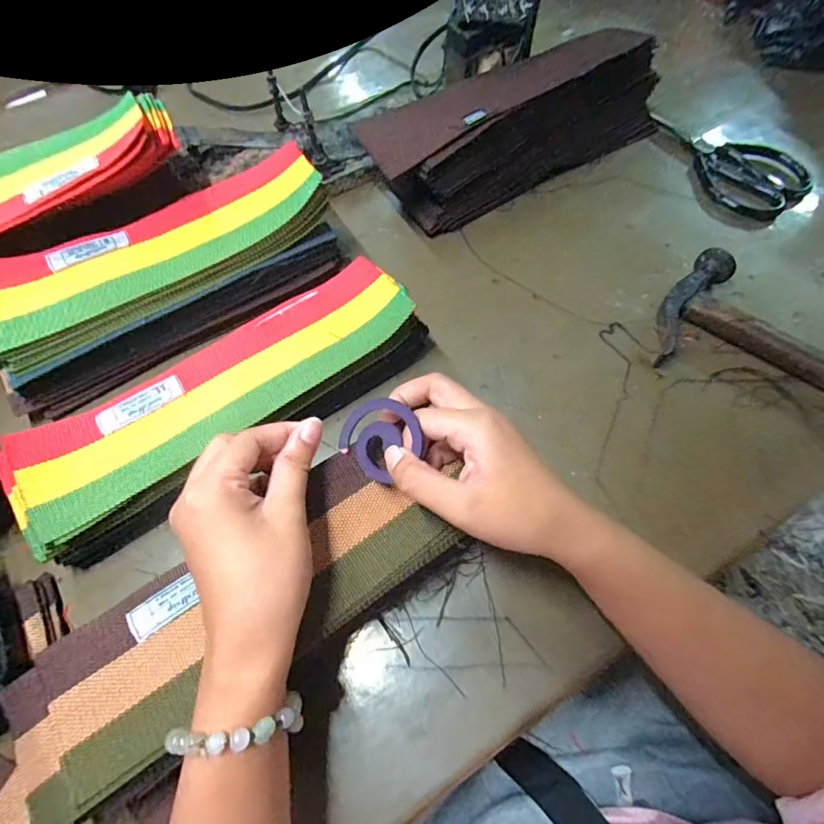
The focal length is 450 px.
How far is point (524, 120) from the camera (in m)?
0.41
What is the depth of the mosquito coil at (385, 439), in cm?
26.5
